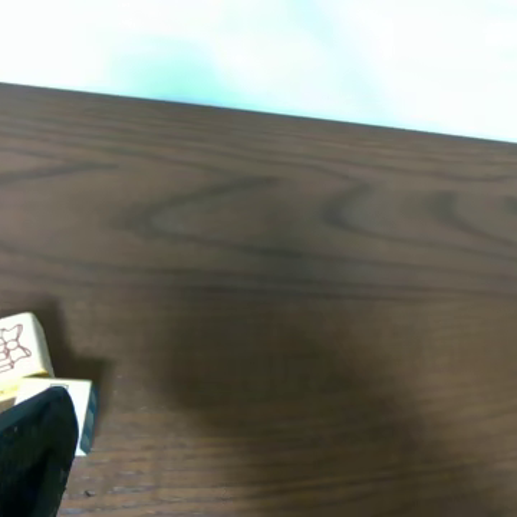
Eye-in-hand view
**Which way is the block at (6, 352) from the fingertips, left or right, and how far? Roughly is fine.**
Something like 14 cm to the left.

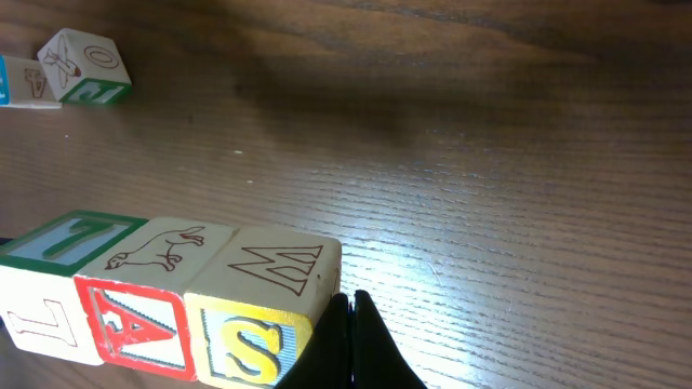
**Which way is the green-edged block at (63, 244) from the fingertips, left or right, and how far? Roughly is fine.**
Something like 8 cm to the left.

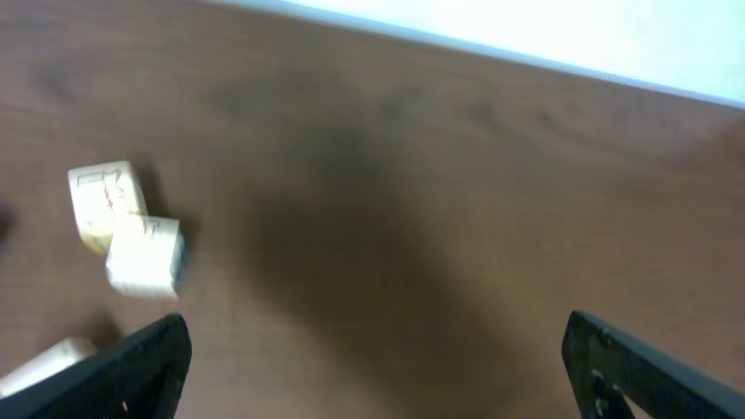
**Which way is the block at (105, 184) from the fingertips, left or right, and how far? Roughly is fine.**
Something like 15 cm to the left.

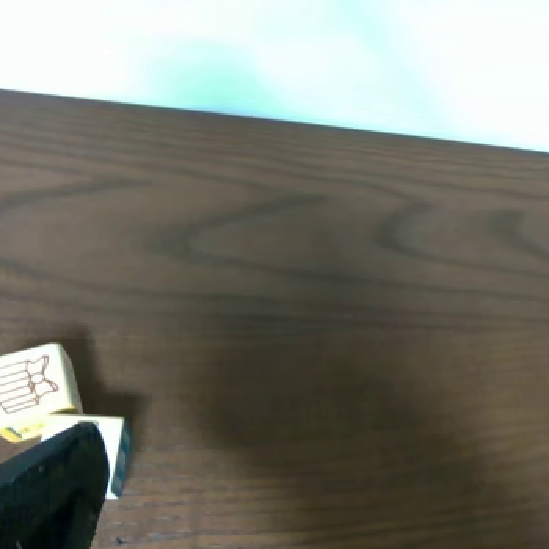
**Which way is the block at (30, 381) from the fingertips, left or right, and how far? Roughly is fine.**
Something like 14 cm to the left.

